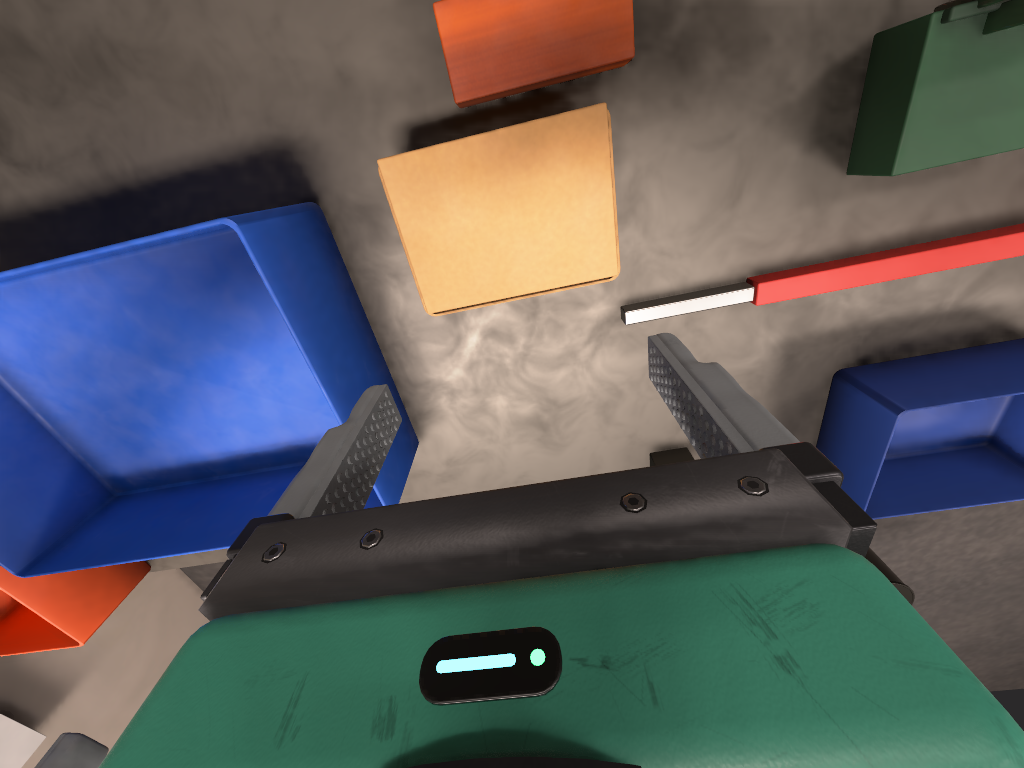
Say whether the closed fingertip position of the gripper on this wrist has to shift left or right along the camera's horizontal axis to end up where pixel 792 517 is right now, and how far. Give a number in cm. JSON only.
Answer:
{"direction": "right", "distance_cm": 4.2}

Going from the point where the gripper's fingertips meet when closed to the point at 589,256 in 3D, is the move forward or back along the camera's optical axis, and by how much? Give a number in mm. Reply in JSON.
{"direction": "forward", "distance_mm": 157}

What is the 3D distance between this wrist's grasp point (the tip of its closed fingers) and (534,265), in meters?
0.190

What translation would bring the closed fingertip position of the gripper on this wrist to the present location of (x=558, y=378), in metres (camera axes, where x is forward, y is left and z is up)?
(0.291, -0.053, 0.005)

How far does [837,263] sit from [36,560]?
95.1cm

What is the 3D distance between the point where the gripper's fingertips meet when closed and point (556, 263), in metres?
0.193

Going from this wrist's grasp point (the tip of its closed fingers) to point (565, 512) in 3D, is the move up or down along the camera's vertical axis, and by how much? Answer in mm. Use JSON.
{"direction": "down", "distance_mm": 25}

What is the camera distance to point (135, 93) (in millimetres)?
319

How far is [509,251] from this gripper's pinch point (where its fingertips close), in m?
0.190

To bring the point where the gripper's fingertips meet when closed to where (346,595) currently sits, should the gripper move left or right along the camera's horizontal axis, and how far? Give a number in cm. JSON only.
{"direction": "left", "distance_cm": 3.1}

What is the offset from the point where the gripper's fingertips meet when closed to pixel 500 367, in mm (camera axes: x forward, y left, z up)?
(283, 16, 18)

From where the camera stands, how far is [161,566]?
63.5cm

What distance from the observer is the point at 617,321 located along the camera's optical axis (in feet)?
1.376

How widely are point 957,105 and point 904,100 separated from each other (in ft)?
0.120

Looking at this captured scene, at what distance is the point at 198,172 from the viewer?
348mm

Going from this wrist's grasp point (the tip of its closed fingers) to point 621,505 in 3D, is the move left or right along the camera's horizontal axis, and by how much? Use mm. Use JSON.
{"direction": "right", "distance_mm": 18}

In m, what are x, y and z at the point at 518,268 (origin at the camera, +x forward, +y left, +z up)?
(0.327, -0.006, 0.099)

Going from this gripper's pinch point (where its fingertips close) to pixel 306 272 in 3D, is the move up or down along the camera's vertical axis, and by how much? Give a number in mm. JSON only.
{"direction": "up", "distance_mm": 91}

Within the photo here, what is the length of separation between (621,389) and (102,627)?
2468 millimetres

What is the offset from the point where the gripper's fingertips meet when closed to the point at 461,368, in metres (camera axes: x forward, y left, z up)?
(0.284, 0.062, 0.017)
